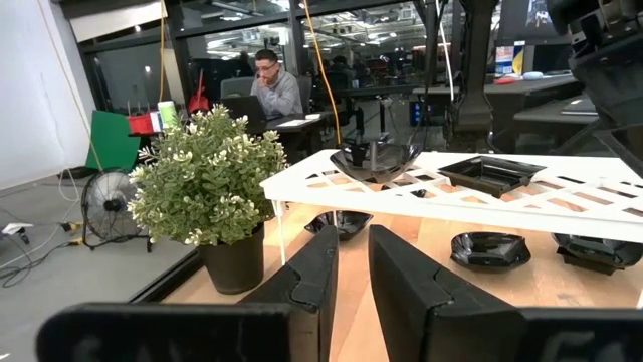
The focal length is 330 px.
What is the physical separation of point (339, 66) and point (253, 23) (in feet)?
3.820

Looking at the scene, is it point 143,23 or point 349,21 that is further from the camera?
point 143,23

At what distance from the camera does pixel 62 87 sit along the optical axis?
150.29 inches

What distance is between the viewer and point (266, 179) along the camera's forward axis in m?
0.341

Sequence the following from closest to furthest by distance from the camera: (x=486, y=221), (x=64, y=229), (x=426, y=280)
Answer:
(x=426, y=280) → (x=486, y=221) → (x=64, y=229)

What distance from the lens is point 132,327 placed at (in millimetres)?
34

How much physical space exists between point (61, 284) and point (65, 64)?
3024 mm

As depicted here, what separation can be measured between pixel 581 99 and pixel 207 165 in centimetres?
146.2

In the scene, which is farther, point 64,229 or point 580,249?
point 64,229

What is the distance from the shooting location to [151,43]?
12.945 feet

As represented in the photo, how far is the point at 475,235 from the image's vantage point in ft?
1.395

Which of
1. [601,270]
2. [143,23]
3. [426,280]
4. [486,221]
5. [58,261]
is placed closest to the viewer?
[426,280]

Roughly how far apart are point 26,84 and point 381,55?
3867 mm

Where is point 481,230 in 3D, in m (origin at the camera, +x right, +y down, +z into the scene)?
(0.236, 0.070, 0.487)

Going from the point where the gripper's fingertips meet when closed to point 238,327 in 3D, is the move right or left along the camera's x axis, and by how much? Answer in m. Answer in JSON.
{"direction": "left", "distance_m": 0.019}

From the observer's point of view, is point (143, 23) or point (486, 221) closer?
point (486, 221)

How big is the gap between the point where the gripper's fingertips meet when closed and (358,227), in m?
0.394

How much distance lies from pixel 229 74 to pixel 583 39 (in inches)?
160.58

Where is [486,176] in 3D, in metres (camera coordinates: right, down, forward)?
(0.137, -0.007, 0.274)

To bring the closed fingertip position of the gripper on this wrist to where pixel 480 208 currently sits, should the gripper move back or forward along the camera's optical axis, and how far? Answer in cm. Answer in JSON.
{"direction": "forward", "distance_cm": 11.5}

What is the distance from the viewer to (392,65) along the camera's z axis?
343.0 centimetres

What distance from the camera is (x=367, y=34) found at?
3.426m

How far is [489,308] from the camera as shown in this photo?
56 millimetres

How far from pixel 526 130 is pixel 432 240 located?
2.958ft

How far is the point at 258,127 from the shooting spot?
2.375m

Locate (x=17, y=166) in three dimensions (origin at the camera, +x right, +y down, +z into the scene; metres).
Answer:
(-3.354, -0.197, 3.519)

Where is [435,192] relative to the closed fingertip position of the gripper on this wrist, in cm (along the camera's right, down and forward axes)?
(7.8, -1.3, 14.9)
